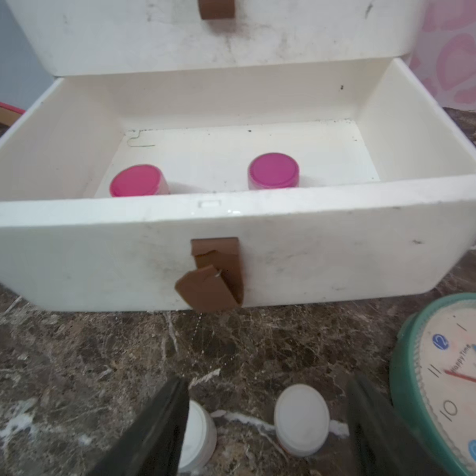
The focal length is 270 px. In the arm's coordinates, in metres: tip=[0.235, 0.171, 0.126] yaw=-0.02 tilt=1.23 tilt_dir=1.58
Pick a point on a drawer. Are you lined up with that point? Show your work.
Drawer: pixel (399, 195)
Going straight down, the gripper lands at: (274, 447)
Gap right in the picture ≈ 0.056 m
Gap up in the picture ≈ 0.058 m
Picture right, in the arm's axes = (cos(yaw), sin(yaw)) = (cos(-0.02), sin(-0.02)) = (1.000, -0.020)
Picture up, in the arm's axes = (-sin(yaw), cos(yaw)) = (0.020, 1.000)
Move = gap right × picture right + gap up × picture up = 0.056 × (1.000, -0.020) + 0.058 × (0.020, 1.000) = (0.057, 0.057) m
Goal = tip + move = (0.235, 0.171) + (0.057, 0.057) = (0.292, 0.228) m
Distance to move = √(0.057² + 0.057²) = 0.081 m
Lined up (within 0.02 m)? 0.081 ≥ 0.02, so no
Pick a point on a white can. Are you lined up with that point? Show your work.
White can: pixel (301, 412)
Going straight down, the gripper lands at: (274, 447)
Gap right in the picture ≈ 0.018 m
Gap up in the picture ≈ 0.012 m
Picture right, in the arm's axes = (cos(yaw), sin(yaw)) = (cos(-0.02), sin(-0.02)) = (1.000, -0.020)
Picture up, in the arm's axes = (-sin(yaw), cos(yaw)) = (0.020, 1.000)
Move = gap right × picture right + gap up × picture up = 0.018 × (1.000, -0.020) + 0.012 × (0.020, 1.000) = (0.018, 0.012) m
Goal = tip + move = (0.235, 0.171) + (0.018, 0.012) = (0.253, 0.183) m
Distance to move = √(0.018² + 0.012²) = 0.022 m
Lined up (within 0.02 m)? 0.022 ≥ 0.02, so no
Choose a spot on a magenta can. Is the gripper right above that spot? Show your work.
Magenta can: pixel (275, 169)
Going straight down, the gripper lands at: (274, 447)
Gap right in the picture ≈ 0.007 m
Gap up in the picture ≈ 0.117 m
Picture right, in the arm's axes = (cos(yaw), sin(yaw)) = (cos(-0.02), sin(-0.02)) = (1.000, -0.020)
Picture up, in the arm's axes = (-sin(yaw), cos(yaw)) = (0.020, 1.000)
Move = gap right × picture right + gap up × picture up = 0.007 × (1.000, -0.020) + 0.117 × (0.020, 1.000) = (0.009, 0.117) m
Goal = tip + move = (0.235, 0.171) + (0.009, 0.117) = (0.244, 0.288) m
Distance to move = √(0.009² + 0.117²) = 0.117 m
Lined up (within 0.02 m)? 0.117 ≥ 0.02, so no
